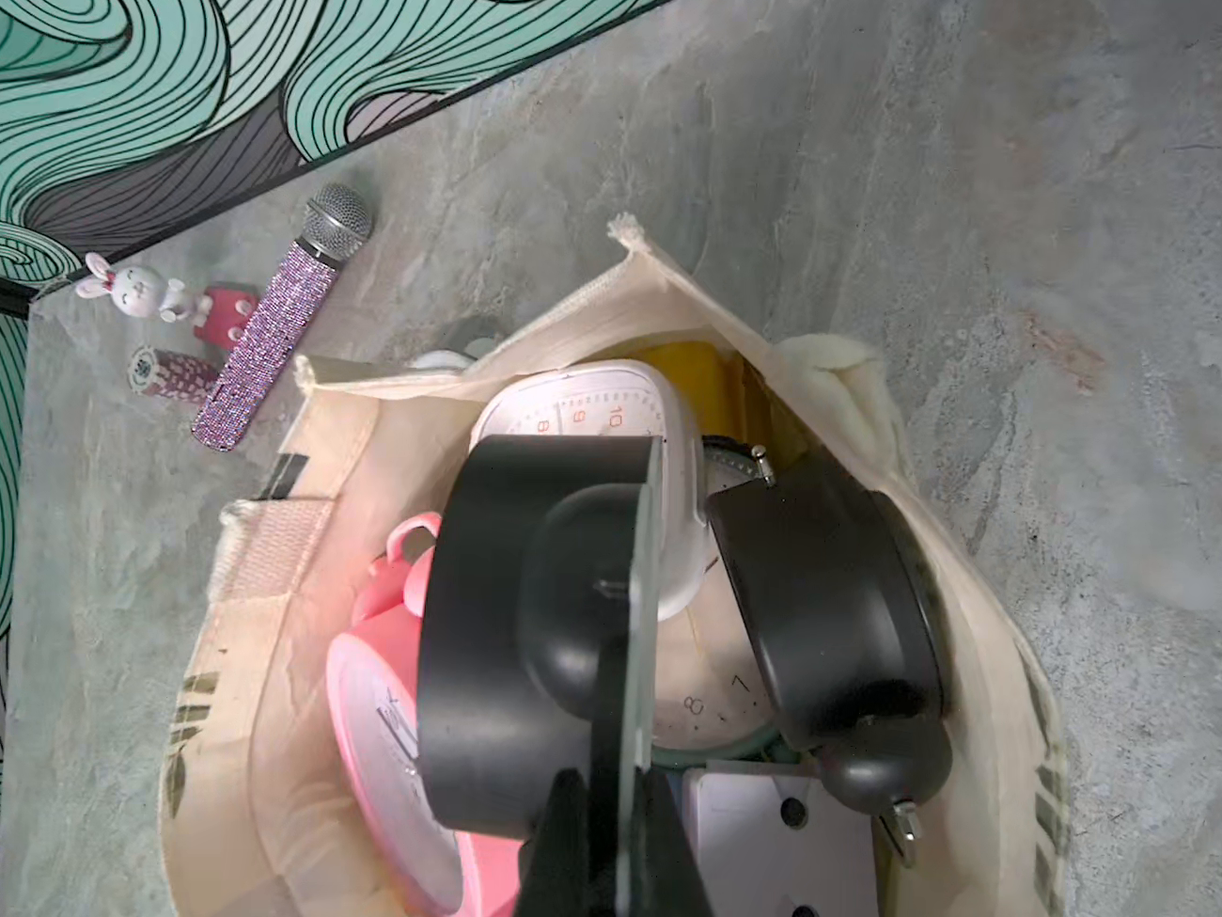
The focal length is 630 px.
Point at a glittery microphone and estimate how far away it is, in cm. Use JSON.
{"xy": [340, 225], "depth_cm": 51.2}
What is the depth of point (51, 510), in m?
0.650
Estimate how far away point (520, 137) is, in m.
0.502
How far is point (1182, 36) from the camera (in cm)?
34.9
